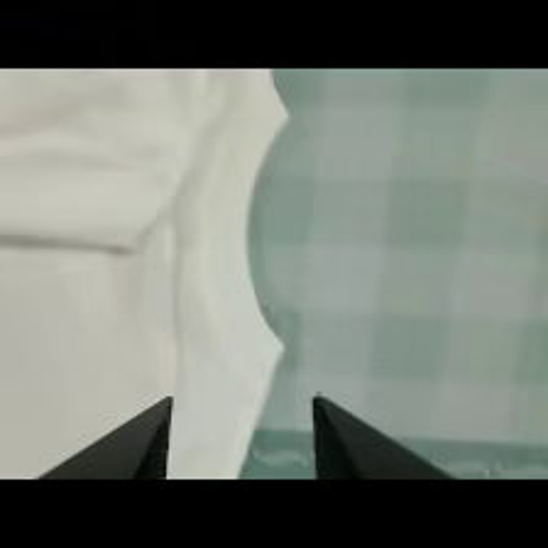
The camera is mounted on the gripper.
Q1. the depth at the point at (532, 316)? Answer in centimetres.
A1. About 31.5 centimetres from the camera.

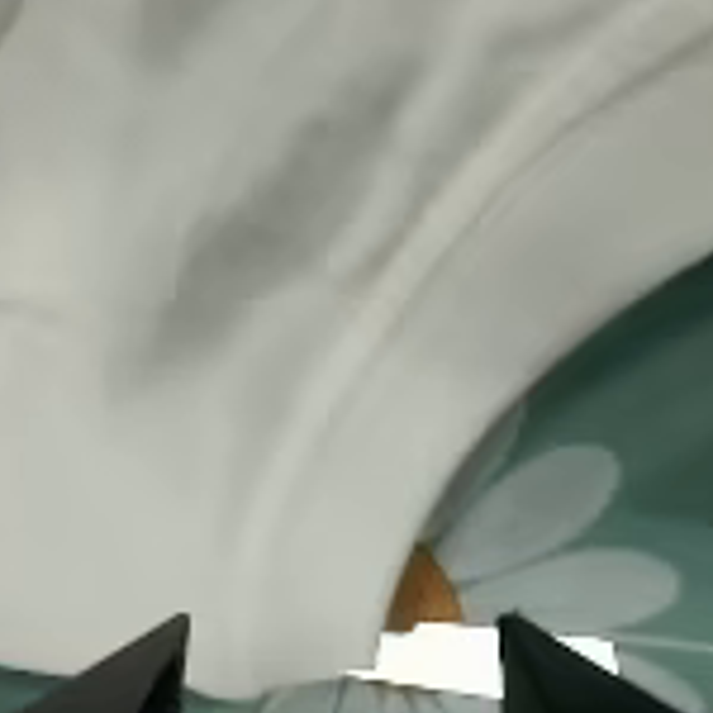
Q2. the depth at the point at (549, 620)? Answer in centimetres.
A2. About 18.9 centimetres from the camera.

